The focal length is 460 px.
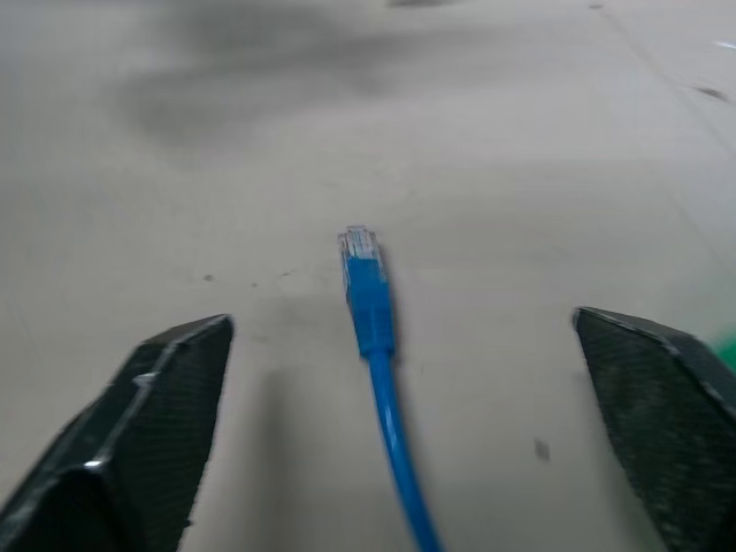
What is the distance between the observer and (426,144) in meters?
0.163

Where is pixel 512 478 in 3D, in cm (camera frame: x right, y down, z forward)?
(3.2, 4.4, 9.7)

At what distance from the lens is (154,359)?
0.071m

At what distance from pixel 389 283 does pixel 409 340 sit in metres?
0.019

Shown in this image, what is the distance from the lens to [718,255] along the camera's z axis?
0.138m

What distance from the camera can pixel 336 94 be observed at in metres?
0.177

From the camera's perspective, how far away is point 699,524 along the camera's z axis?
0.203 ft

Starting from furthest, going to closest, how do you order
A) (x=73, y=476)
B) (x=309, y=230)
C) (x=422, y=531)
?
1. (x=309, y=230)
2. (x=422, y=531)
3. (x=73, y=476)

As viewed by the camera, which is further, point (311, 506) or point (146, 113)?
point (146, 113)

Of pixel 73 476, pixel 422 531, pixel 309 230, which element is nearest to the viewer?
pixel 73 476

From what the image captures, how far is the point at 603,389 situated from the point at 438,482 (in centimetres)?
3.9

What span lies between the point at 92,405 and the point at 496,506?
79 millimetres

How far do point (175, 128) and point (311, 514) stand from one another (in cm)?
13.6

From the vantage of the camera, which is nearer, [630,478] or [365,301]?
[630,478]

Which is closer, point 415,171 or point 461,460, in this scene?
point 461,460

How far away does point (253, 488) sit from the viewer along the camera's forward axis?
0.310ft

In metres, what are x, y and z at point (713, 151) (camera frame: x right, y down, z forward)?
(0.132, -0.047, 0.168)

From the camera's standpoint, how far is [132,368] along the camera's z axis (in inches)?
2.70

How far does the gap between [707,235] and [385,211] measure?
103 millimetres

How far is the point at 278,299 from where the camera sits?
124mm

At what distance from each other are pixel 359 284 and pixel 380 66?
0.373ft

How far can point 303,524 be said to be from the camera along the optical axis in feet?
0.299

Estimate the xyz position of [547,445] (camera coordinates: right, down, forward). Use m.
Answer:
(0.041, 0.037, 0.100)
